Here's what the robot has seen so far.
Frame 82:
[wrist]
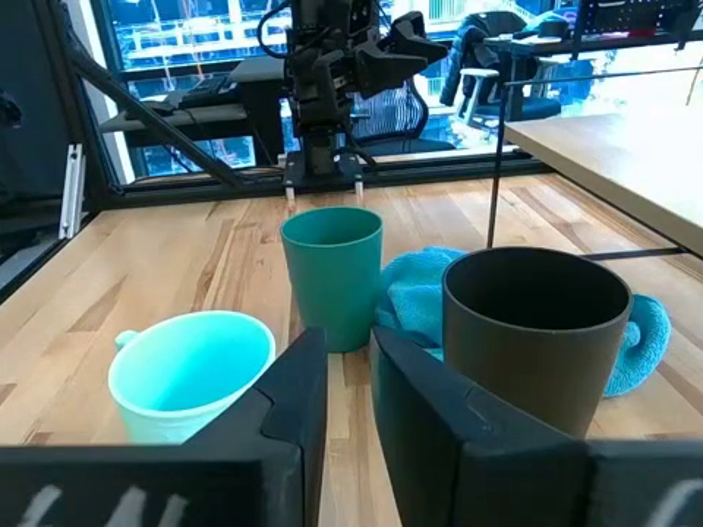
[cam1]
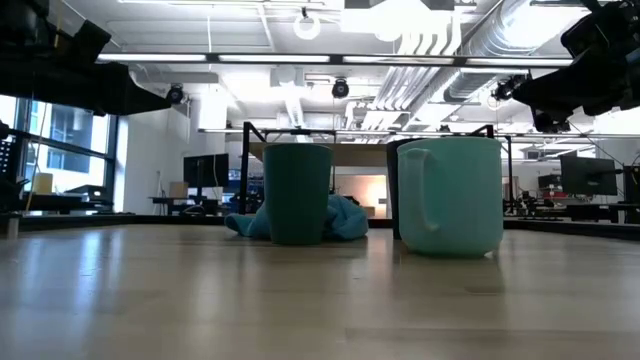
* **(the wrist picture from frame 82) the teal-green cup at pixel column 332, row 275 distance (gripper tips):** 9.2 inches.
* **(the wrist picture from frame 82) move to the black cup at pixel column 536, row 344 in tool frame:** Right by 3.0 inches, then down by 1.4 inches, then forward by 2.4 inches.
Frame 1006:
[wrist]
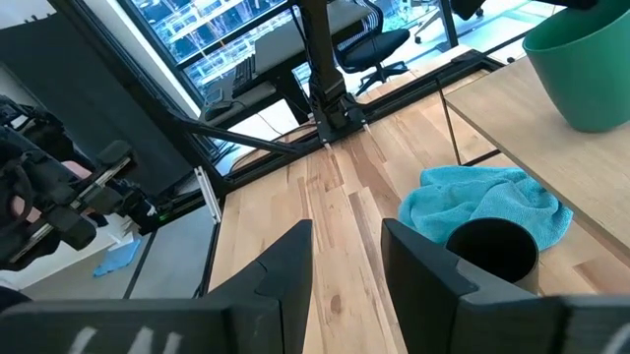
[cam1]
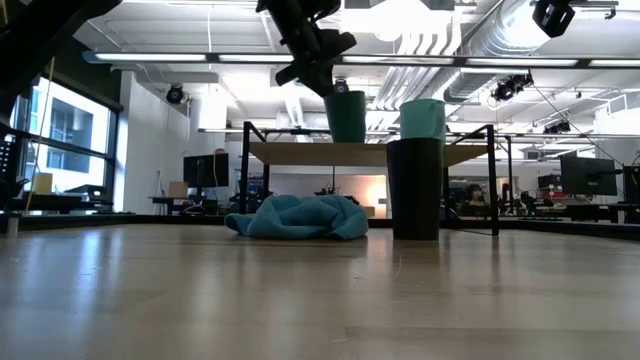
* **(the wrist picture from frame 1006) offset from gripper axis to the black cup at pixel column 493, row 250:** Right by 6.5 inches, then down by 5.0 inches.
